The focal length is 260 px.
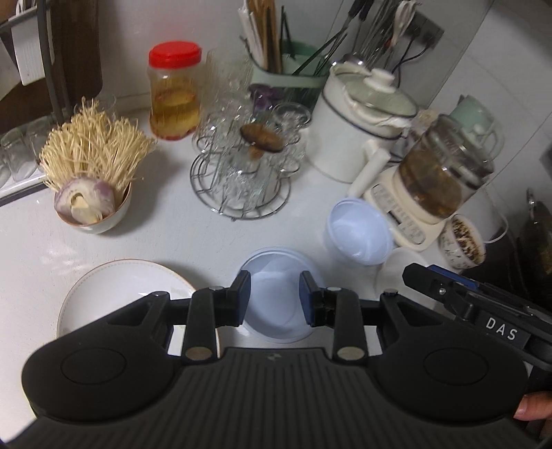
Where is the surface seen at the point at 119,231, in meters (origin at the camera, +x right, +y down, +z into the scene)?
(-0.226, 0.022, 0.326)

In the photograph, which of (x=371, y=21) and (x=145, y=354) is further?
(x=371, y=21)

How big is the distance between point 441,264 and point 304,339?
1.151ft

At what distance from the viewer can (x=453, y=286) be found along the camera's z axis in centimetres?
14.1

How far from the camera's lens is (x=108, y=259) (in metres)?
0.299

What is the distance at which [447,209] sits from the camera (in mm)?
422

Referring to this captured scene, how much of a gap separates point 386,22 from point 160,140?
20.24 inches

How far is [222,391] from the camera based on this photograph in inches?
1.81

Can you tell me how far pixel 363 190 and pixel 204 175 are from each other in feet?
0.902

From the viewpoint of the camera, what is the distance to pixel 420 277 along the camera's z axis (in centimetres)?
17.0

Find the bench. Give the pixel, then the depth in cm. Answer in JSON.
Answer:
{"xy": [193, 238], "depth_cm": 35.6}

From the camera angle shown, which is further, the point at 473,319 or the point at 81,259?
the point at 81,259

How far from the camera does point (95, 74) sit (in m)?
0.300

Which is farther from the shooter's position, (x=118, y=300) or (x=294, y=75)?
(x=294, y=75)

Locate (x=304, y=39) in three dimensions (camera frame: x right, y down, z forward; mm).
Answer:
(63, -394, 475)

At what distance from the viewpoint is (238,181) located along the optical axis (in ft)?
1.073

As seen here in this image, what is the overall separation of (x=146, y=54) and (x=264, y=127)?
0.967 feet

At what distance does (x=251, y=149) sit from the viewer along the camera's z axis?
31.1 cm
